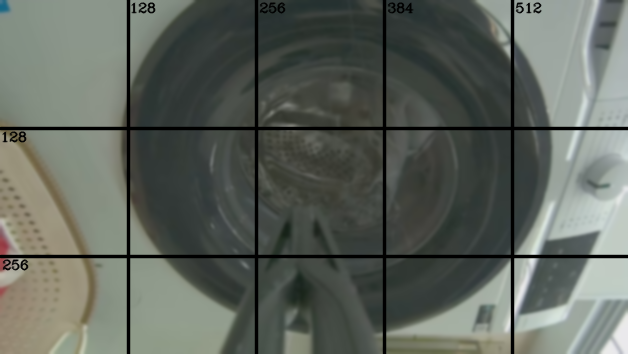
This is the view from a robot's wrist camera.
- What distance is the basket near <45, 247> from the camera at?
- The depth at the basket near <45, 247> is 440mm.
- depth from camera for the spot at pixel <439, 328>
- From where the picture was taken, the spot at pixel <439, 328> is about 553mm away.
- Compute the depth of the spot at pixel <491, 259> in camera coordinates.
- The spot at pixel <491, 259> appears at a camera distance of 445mm.
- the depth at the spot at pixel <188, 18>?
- The spot at pixel <188, 18> sits 350mm from the camera.
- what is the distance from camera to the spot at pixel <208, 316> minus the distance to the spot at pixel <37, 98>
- The distance from the camera to the spot at pixel <208, 316> minus the distance to the spot at pixel <37, 98> comes out to 163mm.
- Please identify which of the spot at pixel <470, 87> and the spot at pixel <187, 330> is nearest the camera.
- Of the spot at pixel <470, 87> and the spot at pixel <187, 330>, the camera is closer to the spot at pixel <470, 87>.
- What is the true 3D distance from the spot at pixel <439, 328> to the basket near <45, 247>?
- The distance from the spot at pixel <439, 328> to the basket near <45, 247> is 585mm.
